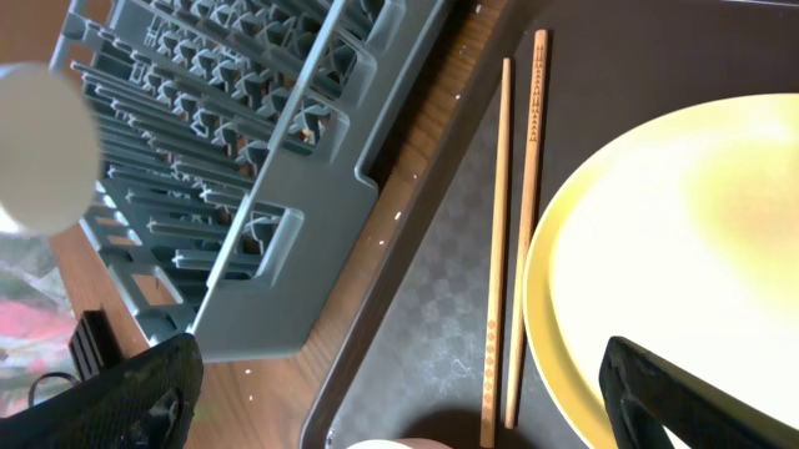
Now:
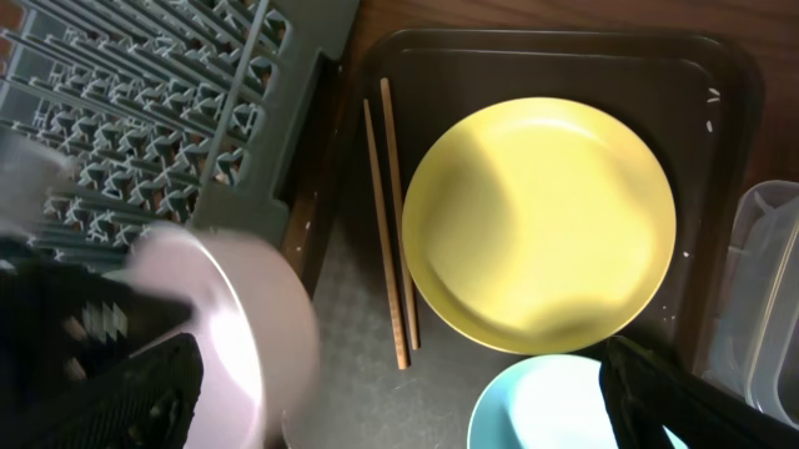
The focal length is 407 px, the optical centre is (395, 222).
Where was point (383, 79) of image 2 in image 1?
[540, 31]
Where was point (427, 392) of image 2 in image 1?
out of view
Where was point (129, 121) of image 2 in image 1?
[225, 50]
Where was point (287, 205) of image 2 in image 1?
[377, 184]
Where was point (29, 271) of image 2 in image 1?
moved
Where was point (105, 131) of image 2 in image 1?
[201, 58]
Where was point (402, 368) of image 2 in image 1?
[485, 446]
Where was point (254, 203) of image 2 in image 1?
[334, 178]
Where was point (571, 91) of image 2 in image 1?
out of view
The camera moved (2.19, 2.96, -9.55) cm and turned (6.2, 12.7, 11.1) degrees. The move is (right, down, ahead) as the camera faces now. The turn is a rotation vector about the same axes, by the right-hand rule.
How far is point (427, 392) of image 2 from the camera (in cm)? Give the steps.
Same point in image 1: out of view, so can't triangulate
Depth ≈ 31.6 cm
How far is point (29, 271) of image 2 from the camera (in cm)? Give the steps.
Same point in image 1: it moved, so can't triangulate
Depth ≈ 19.5 cm
